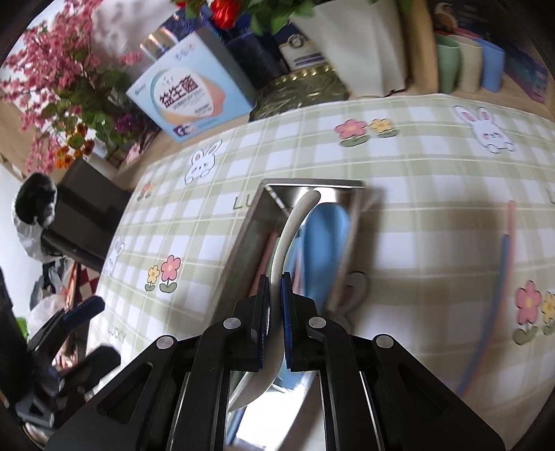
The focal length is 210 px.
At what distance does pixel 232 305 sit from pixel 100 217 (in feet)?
2.208

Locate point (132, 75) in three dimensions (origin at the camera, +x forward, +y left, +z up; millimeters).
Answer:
(568, 592, 652)

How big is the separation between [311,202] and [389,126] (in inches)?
7.19

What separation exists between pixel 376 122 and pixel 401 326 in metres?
0.235

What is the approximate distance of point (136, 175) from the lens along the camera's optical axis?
65.1 centimetres

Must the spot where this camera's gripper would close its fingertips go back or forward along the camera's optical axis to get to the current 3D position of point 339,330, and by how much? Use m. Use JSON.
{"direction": "back", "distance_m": 0.056}

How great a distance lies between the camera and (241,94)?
15.46 inches

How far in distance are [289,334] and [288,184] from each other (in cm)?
13.7

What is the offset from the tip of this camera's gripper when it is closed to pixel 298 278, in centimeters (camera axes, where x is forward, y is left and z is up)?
(3.2, -1.8, 0.0)

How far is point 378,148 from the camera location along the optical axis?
0.682 feet

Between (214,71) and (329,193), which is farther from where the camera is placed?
(214,71)

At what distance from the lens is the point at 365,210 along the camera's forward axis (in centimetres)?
18.5

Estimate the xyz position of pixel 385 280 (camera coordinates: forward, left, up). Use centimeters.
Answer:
(15.0, -8.9, -3.9)

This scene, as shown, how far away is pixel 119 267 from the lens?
347 mm

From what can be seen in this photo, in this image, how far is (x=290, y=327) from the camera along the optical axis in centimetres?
7.9

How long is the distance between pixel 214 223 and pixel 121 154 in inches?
42.06

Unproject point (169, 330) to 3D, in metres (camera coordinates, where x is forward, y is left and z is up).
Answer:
(0.221, 0.128, -0.122)

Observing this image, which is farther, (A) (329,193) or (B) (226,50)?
(B) (226,50)

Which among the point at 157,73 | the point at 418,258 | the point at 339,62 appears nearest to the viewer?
the point at 418,258

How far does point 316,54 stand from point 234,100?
0.833 ft

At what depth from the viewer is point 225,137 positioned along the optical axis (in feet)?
1.203

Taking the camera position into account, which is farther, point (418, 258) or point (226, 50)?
point (226, 50)

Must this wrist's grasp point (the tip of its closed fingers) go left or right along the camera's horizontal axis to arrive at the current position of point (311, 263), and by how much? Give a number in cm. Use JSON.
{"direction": "right", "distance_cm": 2.7}

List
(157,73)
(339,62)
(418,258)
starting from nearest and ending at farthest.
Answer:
(418,258), (339,62), (157,73)

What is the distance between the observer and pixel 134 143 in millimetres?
787

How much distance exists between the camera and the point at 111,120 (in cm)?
62.7

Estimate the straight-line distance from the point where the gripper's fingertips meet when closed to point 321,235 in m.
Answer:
0.057
